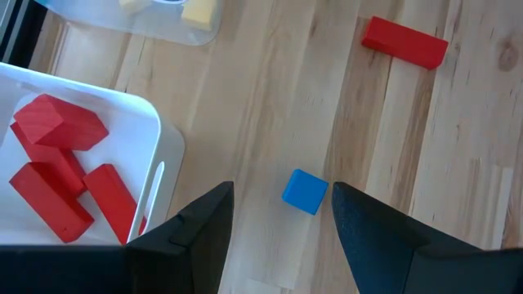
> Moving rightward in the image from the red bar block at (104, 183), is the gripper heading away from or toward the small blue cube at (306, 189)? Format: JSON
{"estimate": "toward"}
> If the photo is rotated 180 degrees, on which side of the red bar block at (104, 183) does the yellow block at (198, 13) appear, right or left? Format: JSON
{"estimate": "left"}
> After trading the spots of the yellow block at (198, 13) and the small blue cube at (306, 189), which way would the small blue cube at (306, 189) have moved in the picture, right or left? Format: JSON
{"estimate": "left"}
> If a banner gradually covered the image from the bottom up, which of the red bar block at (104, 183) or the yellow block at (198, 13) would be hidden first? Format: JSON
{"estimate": "the red bar block"}
